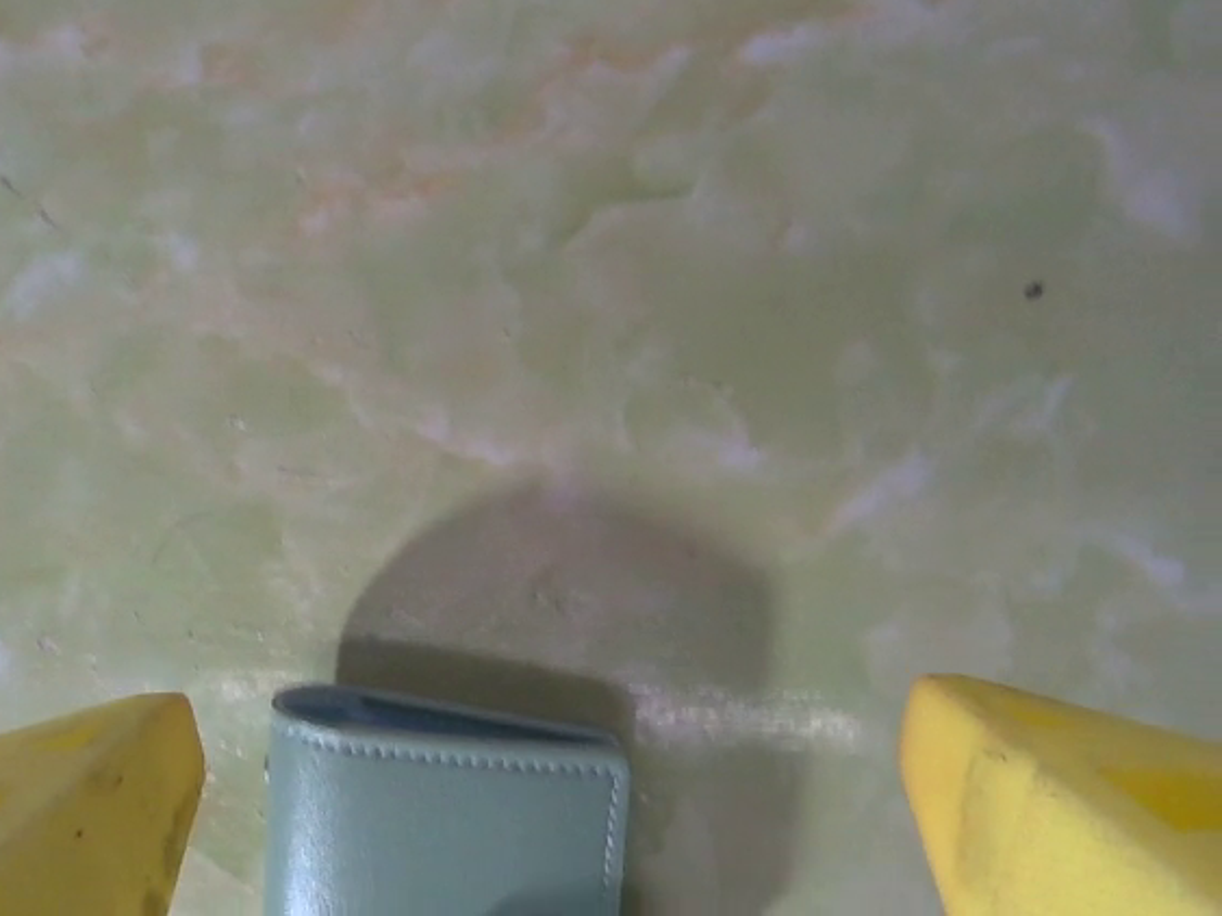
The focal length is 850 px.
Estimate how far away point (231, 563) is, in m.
0.19
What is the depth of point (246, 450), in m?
0.19
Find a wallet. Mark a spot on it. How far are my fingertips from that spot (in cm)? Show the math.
Where the fingertips would meet: pixel (549, 727), depth ≈ 9.3 cm
Wallet: pixel (409, 806), depth ≈ 16.3 cm
Ahead = object depth - fingertip depth = 16.3 - 9.3 = 7.0 cm
Right of the fingertips ≈ -2.6 cm
Down from the fingertips ≈ 4.3 cm
Straight-line distance = √(ahead² + right² + down²) = √(7.0² + (-2.6)² + 4.3²) = 8.6 cm
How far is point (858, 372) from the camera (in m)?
0.17
